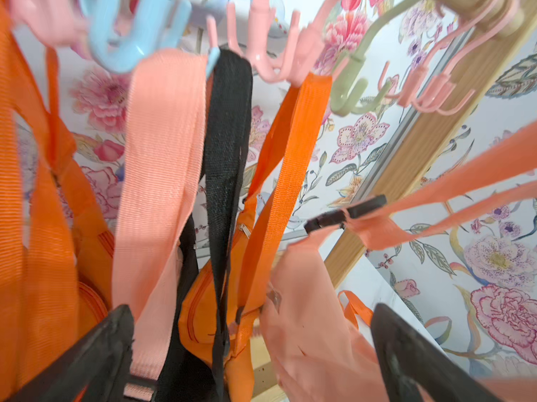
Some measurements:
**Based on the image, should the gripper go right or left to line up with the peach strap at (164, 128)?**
left

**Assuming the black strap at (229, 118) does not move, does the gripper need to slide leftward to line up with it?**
yes

